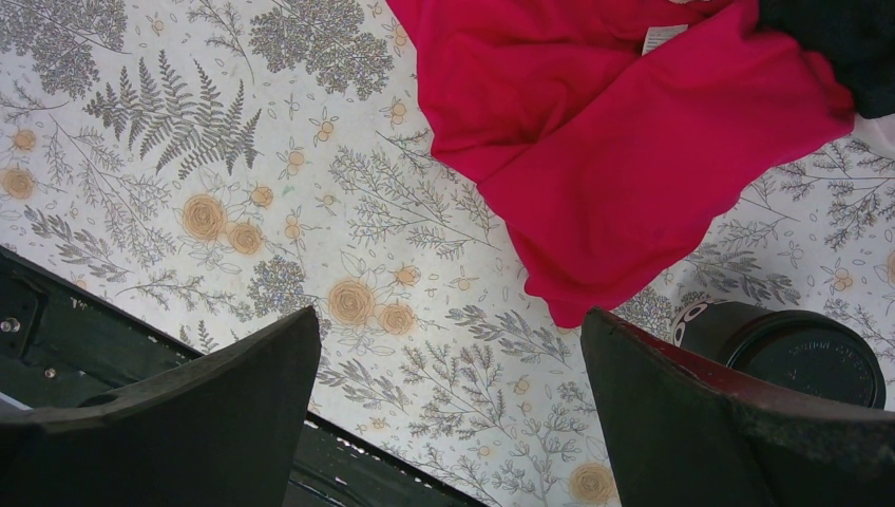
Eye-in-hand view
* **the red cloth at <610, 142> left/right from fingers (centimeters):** right by 11.3
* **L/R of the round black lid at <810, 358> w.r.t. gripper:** right
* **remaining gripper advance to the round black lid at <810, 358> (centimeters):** 3.5
